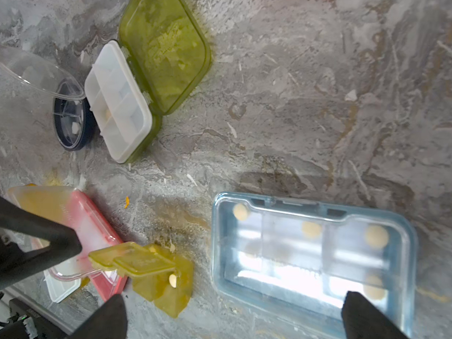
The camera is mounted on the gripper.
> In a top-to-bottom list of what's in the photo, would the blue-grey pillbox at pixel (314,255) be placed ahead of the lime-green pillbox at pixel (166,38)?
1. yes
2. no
2
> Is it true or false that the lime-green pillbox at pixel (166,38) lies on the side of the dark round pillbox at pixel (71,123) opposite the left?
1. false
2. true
2
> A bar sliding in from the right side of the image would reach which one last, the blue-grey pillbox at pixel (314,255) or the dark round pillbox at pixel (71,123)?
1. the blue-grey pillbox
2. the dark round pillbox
2
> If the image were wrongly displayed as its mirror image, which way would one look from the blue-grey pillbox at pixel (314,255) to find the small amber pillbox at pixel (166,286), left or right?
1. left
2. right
2
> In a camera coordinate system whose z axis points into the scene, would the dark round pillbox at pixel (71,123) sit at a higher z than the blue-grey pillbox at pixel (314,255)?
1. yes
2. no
1
